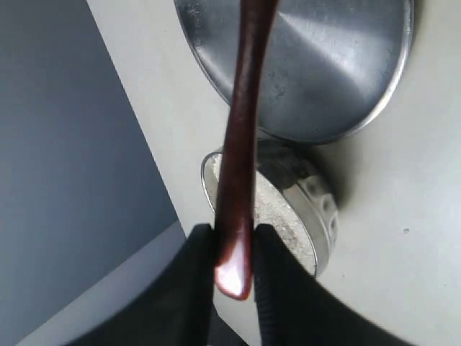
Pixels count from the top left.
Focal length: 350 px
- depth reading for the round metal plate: 0.242 meters
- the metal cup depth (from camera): 0.264 meters
